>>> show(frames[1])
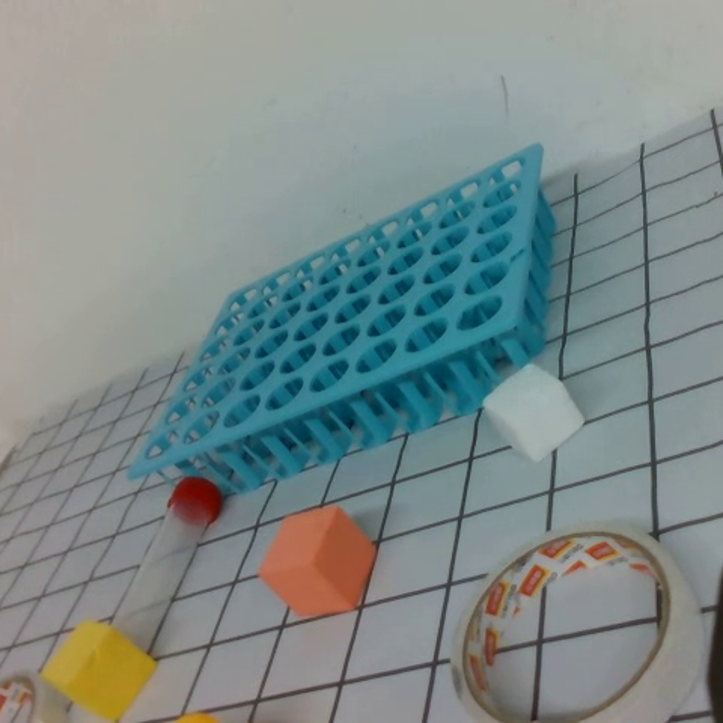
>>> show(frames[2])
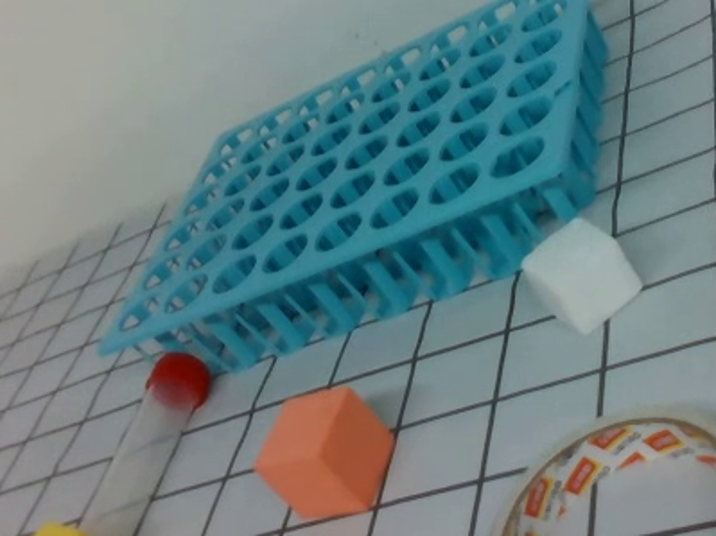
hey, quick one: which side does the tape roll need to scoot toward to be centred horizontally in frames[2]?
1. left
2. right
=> 1.
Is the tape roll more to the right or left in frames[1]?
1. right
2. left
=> 1.
